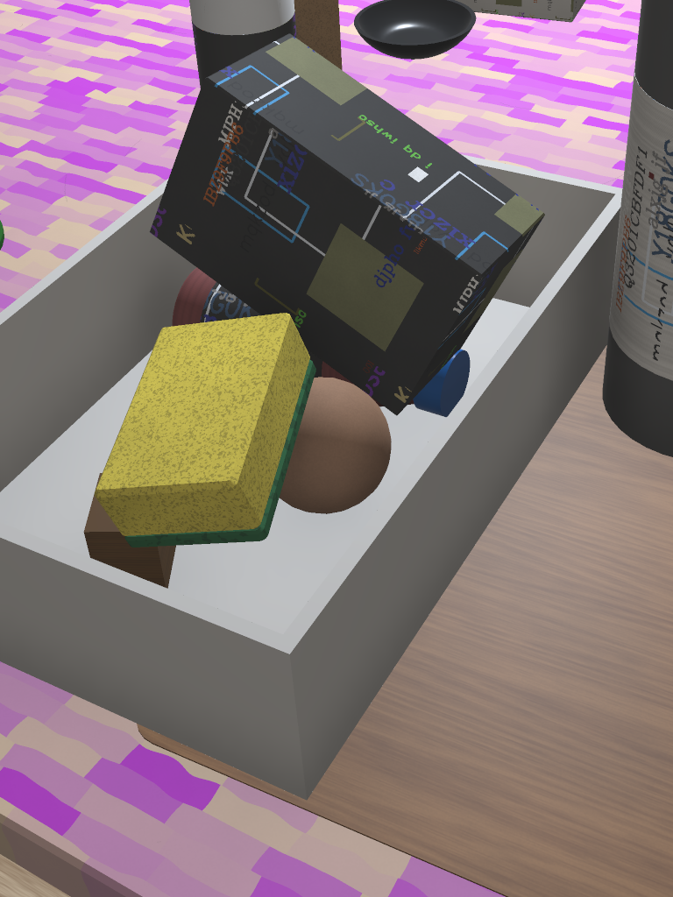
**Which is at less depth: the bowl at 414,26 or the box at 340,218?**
The box

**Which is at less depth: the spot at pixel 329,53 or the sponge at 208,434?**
The sponge at 208,434

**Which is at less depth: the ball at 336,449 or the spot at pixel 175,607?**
The spot at pixel 175,607

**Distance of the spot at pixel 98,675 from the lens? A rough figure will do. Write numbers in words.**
Forty-six centimetres

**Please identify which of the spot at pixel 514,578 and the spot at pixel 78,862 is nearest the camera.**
The spot at pixel 78,862

